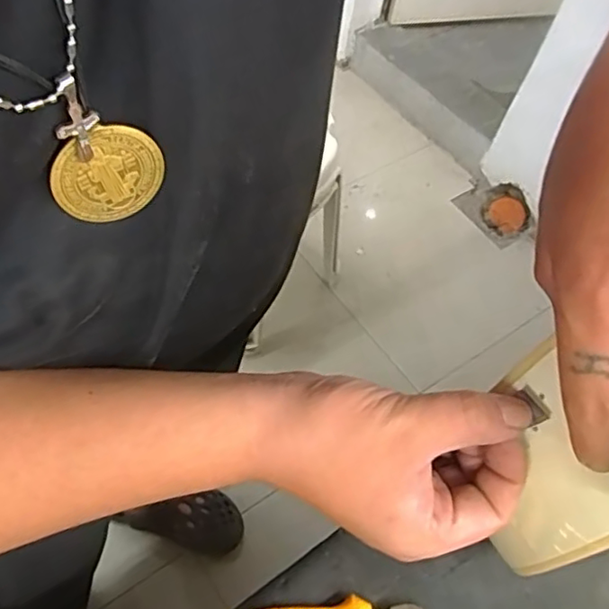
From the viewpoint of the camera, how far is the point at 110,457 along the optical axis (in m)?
0.27

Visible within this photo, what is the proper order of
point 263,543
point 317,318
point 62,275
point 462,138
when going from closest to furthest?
point 62,275, point 263,543, point 317,318, point 462,138

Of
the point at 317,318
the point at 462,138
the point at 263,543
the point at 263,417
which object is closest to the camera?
the point at 263,417

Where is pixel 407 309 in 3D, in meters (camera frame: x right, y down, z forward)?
(0.257, 0.015, 1.540)

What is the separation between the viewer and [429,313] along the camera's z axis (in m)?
1.54

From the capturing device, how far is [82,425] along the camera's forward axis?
0.876ft

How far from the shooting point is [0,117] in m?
0.18

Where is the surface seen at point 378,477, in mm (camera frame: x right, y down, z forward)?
(33, 78, 273)

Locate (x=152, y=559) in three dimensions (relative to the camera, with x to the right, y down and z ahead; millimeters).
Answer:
(-296, 495, 1144)

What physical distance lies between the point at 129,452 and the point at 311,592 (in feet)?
0.84

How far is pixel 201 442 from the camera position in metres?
0.28

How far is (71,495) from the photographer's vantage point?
260 mm

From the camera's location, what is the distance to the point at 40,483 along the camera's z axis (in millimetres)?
257

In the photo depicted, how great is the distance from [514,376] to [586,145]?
123 millimetres

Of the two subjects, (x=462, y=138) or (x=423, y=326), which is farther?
(x=462, y=138)

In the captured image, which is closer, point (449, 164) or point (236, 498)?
point (236, 498)

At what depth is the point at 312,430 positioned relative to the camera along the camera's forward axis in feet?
0.90

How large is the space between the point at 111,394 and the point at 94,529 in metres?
0.55

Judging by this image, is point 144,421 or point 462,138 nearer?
point 144,421

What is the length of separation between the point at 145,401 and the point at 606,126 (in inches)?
8.53

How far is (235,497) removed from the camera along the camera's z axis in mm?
1219

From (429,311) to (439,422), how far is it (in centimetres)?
130.2

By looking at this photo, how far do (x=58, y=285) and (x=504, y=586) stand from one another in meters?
0.42
